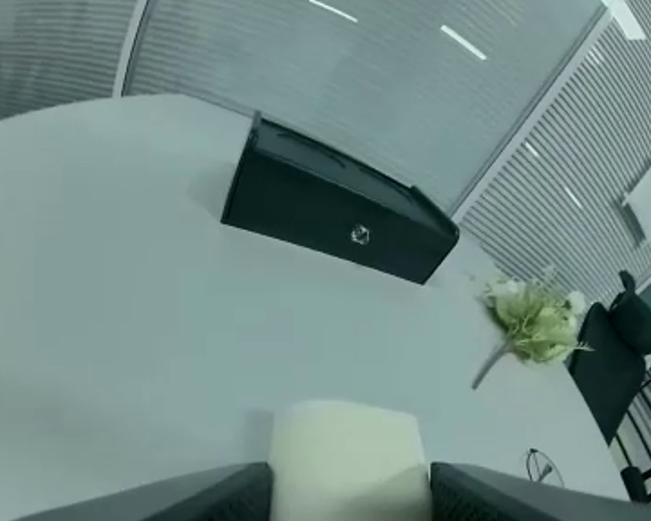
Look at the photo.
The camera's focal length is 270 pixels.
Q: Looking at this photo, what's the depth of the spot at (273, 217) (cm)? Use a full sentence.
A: The estimated depth of the spot at (273, 217) from the camera is 24.7 cm.
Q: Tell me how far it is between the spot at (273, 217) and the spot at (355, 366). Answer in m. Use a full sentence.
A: A string stretched from the spot at (273, 217) to the spot at (355, 366) would measure 0.147 m.
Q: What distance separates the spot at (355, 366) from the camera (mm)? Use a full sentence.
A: The camera is separated from the spot at (355, 366) by 170 mm.
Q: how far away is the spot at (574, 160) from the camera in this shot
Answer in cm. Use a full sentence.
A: Looking through the camera, the spot at (574, 160) is about 75.3 cm away.
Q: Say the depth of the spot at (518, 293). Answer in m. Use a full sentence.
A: The spot at (518, 293) has a depth from the camera of 0.361 m.
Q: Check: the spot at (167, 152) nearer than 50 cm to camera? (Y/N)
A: Y.
